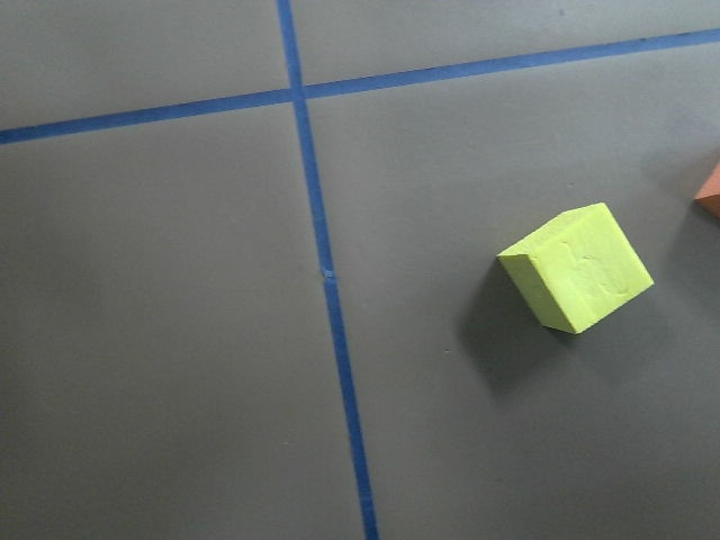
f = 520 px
- camera-to-pixel (442, 276) distance (cm): 38.4
- pixel (491, 471) depth value (cm): 38.4
- pixel (416, 458) z distance from camera (cm): 38.2
